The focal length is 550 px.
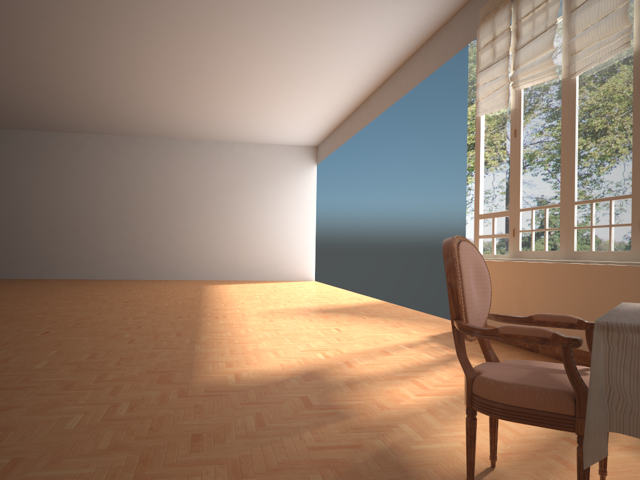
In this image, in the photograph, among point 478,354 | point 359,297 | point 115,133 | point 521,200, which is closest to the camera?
point 478,354

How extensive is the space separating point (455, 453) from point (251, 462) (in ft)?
2.86

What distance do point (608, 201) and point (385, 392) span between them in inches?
92.5

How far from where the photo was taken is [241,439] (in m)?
2.52

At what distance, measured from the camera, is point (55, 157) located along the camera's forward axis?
49.4ft

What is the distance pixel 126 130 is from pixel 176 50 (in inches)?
260

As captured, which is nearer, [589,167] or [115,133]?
[589,167]

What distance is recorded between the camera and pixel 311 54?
880cm

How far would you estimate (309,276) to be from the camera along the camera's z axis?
16.4 m

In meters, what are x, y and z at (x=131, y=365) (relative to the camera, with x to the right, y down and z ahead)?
(-1.38, 0.87, 4.05)

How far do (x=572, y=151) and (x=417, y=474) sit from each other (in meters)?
3.51

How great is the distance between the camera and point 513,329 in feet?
5.96

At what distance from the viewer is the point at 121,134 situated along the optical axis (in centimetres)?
1526

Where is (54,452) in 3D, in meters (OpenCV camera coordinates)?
(-1.11, 0.86, 2.32)

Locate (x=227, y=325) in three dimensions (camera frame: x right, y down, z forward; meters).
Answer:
(-1.05, 0.90, 6.30)

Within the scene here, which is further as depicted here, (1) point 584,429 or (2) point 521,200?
(2) point 521,200

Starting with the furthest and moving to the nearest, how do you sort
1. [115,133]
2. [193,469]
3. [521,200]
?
[115,133], [521,200], [193,469]

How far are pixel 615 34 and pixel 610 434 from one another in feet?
9.86

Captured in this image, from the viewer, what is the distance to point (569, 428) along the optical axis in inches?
67.9

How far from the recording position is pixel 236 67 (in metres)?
9.49

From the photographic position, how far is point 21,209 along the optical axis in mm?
14887

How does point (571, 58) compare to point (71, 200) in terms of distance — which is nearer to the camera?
point (571, 58)

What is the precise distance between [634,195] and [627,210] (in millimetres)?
125
